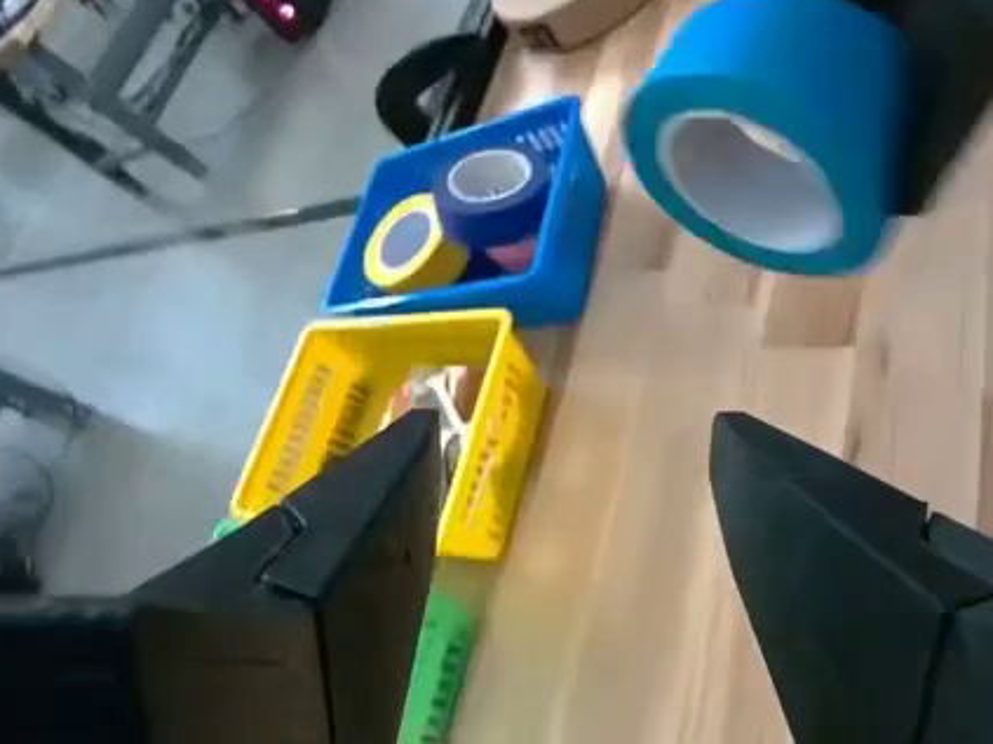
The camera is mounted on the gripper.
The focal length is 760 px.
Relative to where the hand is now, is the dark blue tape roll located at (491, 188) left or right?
left
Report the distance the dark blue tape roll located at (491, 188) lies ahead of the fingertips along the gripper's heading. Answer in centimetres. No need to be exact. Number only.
31
